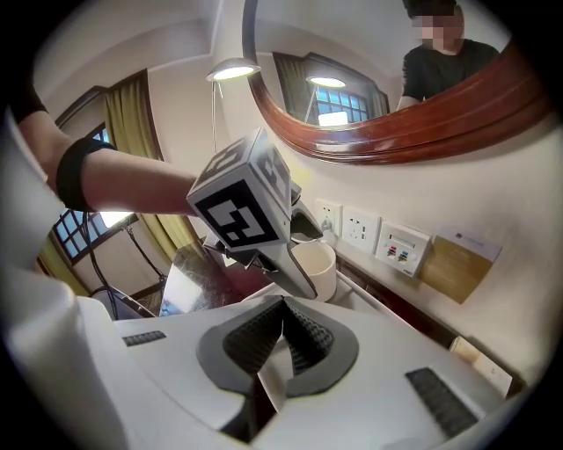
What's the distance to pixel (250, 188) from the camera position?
Roughly 7.6 cm
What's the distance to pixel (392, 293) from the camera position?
Roughly 21.9 cm
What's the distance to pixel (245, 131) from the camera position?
Roughly 63.1 cm
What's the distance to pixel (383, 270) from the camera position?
Roughly 24.2 cm
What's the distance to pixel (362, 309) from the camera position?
Roughly 19.9 cm
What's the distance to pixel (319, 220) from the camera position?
Roughly 38.1 cm
